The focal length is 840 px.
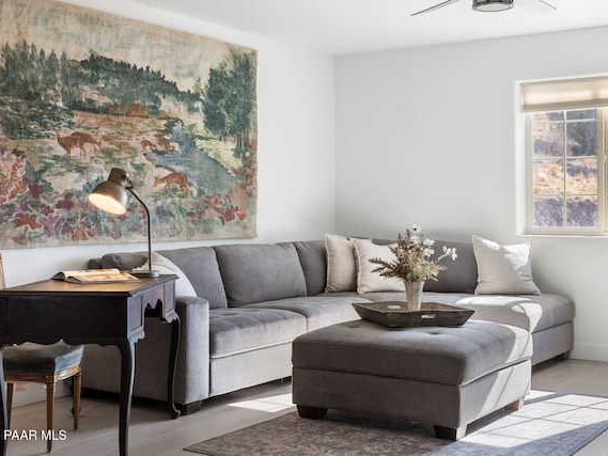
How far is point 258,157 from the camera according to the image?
6.66 meters

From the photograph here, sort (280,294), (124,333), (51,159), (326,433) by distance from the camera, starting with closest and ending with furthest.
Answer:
(124,333) < (326,433) < (51,159) < (280,294)

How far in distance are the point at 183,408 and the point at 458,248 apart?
286 centimetres

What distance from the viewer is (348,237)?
7567 mm

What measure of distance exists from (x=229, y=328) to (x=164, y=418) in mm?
626

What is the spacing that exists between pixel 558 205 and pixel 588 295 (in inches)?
29.6

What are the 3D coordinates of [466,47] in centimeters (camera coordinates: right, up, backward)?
(134, 149, -692)

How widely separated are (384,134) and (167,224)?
2427 mm

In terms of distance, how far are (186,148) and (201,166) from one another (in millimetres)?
195

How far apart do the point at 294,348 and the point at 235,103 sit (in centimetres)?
253

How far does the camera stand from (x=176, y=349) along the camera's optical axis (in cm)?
447

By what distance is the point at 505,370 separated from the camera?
4.44 m

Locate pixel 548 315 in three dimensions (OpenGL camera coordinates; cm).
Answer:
(171, -61, -589)

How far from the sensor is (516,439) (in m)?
4.05

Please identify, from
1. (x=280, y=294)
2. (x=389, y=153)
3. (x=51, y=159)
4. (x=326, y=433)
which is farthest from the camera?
(x=389, y=153)

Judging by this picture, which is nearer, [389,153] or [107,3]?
[107,3]

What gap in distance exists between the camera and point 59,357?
384 centimetres

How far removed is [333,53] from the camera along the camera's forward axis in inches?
295

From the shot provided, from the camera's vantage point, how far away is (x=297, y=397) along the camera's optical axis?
4457 mm

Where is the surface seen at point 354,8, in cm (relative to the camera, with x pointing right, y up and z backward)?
(35, 152, -581)

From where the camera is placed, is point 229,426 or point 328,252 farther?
point 328,252

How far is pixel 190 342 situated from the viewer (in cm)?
455

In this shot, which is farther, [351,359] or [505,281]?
[505,281]
